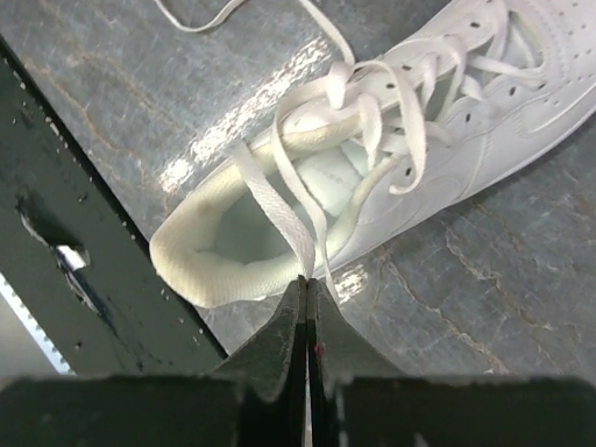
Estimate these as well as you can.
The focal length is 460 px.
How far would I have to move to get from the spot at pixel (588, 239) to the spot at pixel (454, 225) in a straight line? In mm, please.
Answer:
80
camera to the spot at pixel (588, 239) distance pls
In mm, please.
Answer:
269
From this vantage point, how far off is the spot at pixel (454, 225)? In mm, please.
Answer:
286
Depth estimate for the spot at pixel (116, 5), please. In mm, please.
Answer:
319
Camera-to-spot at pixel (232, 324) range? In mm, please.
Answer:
332
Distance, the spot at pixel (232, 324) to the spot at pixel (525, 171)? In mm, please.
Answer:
222
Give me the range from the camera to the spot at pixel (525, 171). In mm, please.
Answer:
272
